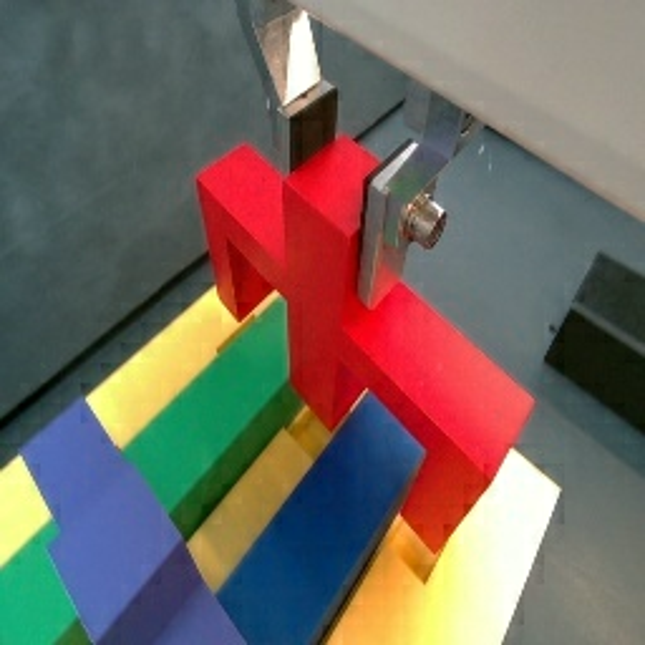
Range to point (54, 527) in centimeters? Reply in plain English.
In camera coordinates, point (54, 527) has a depth of 17.1 centimetres.

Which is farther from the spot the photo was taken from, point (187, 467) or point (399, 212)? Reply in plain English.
In terms of distance to the camera, between point (187, 467) and point (399, 212) the larger belongs to point (187, 467).

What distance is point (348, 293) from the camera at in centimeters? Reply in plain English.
Point (348, 293) lies at roughly 13.5 centimetres from the camera.

